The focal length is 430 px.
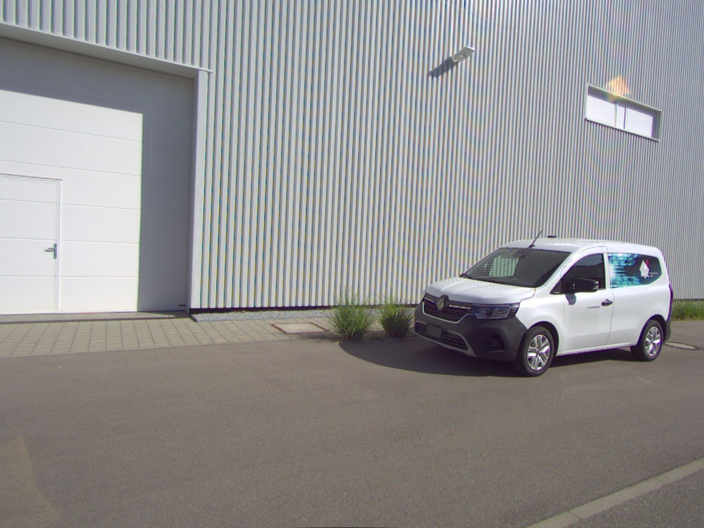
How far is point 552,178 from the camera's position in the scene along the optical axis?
1295cm

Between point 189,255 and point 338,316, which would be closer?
point 338,316

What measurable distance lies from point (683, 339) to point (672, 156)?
1064 cm

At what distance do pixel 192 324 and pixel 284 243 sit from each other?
8.19 feet

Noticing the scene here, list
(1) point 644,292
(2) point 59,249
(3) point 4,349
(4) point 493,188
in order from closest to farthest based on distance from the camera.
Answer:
1. (3) point 4,349
2. (1) point 644,292
3. (2) point 59,249
4. (4) point 493,188

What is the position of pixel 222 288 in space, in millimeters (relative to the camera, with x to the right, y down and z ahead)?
(-2504, 463, 8353)

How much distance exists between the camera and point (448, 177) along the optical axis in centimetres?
1098

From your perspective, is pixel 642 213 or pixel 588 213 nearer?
pixel 588 213

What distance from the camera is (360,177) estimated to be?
968 cm

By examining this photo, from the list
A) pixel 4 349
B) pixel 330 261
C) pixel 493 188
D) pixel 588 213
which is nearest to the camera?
pixel 4 349

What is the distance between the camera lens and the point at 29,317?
732 centimetres

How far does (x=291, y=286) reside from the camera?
8.98 metres

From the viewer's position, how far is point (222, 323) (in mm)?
7397

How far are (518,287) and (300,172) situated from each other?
5072 mm

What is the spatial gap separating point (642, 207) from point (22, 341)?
1782 centimetres

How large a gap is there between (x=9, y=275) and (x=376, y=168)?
722 centimetres

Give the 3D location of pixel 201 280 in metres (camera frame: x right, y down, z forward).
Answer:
(-2.82, 0.31, 8.08)

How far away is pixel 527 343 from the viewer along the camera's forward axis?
5.49 meters

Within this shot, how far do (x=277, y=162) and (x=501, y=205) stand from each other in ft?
21.1

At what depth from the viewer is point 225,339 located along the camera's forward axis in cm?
633

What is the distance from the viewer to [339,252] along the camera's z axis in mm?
9496

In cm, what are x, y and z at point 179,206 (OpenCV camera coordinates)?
(-337, -109, 843)

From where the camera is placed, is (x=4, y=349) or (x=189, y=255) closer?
(x=4, y=349)
